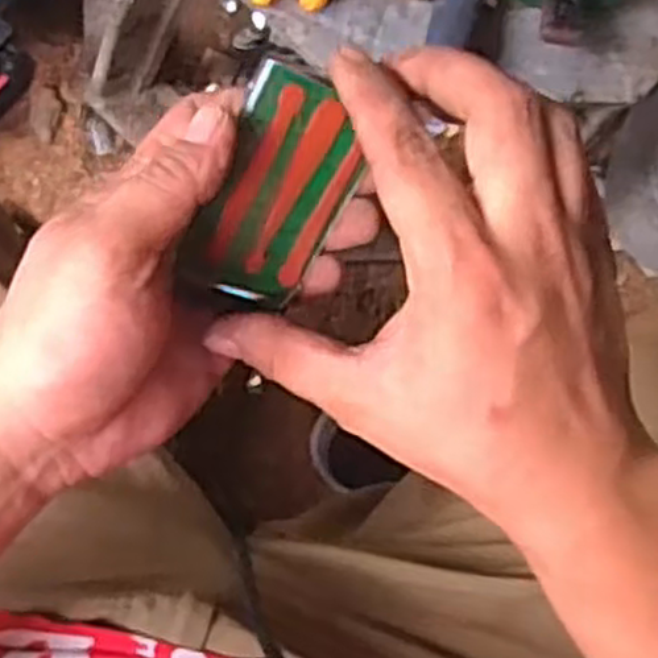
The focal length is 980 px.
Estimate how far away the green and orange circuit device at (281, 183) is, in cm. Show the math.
Endpoints: (329, 83), (232, 303)
Physical size ≈ 7.9 cm
Size in pixels = √((329 - 232)² + (303 - 83)²) = 240 px
Distance = focal length × physical size / size in pixels = 980 × 7.9 / 240 = 32.3 cm
